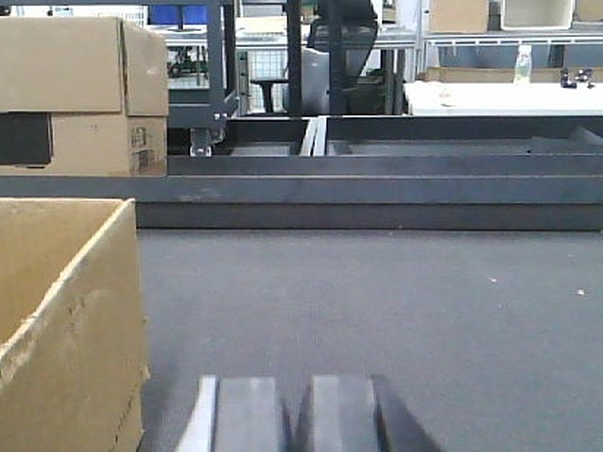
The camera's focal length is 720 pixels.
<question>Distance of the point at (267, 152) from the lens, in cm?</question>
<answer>170.7 cm</answer>
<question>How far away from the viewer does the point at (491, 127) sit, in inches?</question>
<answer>71.2 in</answer>
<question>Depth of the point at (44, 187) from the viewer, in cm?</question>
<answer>102.6 cm</answer>
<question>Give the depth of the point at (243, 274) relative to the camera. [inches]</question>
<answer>34.7 in</answer>
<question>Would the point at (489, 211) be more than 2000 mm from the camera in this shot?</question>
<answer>no</answer>
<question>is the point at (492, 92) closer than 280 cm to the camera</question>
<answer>yes</answer>
